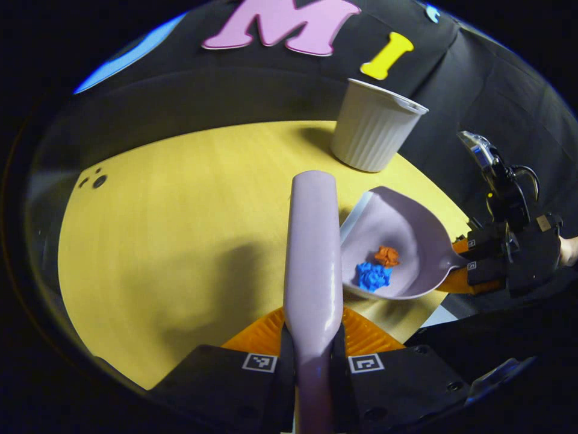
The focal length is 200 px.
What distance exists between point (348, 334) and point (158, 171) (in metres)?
0.382

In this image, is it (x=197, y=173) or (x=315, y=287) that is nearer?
(x=315, y=287)

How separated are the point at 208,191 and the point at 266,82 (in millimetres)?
371

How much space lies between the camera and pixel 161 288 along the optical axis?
186 millimetres

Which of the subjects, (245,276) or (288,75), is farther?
(288,75)

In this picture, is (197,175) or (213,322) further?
(197,175)

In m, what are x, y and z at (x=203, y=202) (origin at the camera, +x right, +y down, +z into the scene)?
(-0.130, -0.024, 0.271)

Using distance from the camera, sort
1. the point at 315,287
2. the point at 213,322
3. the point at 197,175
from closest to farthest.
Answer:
the point at 315,287 → the point at 213,322 → the point at 197,175

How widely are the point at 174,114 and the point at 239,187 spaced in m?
0.312

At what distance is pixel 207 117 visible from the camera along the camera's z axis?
406 millimetres

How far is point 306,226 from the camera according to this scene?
0.431 ft

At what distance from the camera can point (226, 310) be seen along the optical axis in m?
0.189

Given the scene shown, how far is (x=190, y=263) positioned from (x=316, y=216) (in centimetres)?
17.9

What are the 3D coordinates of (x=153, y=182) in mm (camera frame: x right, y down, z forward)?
(-240, -69, 272)

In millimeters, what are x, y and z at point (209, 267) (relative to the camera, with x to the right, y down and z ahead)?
(-100, 69, 218)

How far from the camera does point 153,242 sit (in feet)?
0.716

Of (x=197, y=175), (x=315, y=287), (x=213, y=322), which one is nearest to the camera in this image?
(x=315, y=287)

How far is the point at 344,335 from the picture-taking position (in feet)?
0.298

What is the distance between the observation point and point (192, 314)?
0.177 m

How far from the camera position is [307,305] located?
10.4 centimetres

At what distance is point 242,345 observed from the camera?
0.278ft

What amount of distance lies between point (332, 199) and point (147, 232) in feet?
0.835

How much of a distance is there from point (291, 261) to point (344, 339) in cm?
6.6
